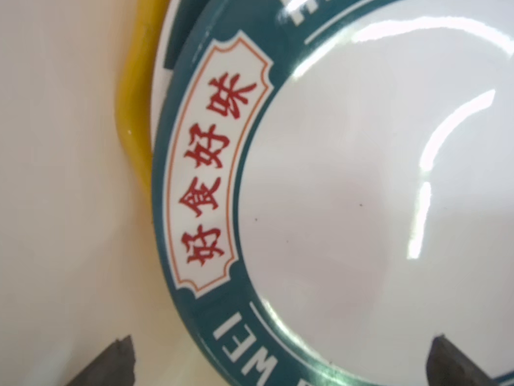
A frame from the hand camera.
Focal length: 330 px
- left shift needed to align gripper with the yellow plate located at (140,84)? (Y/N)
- Y
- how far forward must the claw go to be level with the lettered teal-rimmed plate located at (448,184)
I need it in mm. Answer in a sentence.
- Projected onto the approach axis, the distance from the fingertips to the lettered teal-rimmed plate located at (448,184) comes to 32 mm.
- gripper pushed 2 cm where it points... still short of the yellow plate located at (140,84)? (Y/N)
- Y
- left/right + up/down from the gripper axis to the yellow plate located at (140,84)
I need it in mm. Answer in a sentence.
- To center the yellow plate located at (140,84) on the tool axis, the gripper moves 41 mm left and 65 mm up.
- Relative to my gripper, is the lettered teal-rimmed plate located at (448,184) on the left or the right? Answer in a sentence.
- With the gripper as reference, the lettered teal-rimmed plate located at (448,184) sits to the right.
